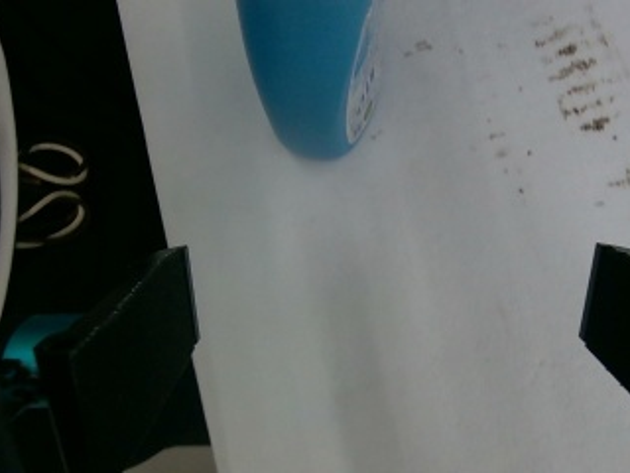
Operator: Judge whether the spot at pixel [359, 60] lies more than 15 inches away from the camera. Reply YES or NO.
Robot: NO
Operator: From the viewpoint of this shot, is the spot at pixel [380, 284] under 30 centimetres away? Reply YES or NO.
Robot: YES
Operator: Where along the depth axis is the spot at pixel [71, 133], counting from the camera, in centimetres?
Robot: 35.4 centimetres
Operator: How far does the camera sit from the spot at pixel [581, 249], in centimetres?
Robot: 21.1 centimetres
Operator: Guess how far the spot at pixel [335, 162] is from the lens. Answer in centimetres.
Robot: 23.0 centimetres
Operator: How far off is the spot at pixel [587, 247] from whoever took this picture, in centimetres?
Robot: 21.1 centimetres
